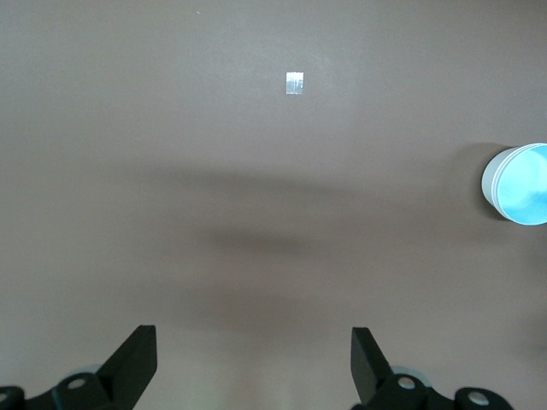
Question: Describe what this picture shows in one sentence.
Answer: A robot gripper's two black fingers reach in over a mostly bare, shiny grey-brown surface, with a small silvery square near the top and a round white container with a light blue inside at the right edge.

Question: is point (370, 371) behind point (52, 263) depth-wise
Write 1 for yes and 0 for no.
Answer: 0

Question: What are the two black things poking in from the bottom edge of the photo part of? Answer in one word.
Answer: Gripper

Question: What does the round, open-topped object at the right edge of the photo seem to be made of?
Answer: Probably plastic

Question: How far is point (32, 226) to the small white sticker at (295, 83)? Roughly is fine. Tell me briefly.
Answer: Point (32, 226) and the small white sticker at (295, 83) are 19 inches apart.

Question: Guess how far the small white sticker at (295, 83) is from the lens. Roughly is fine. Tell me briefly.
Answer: Measured from the camera, the small white sticker at (295, 83) is 19 inches away.

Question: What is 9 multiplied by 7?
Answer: 63

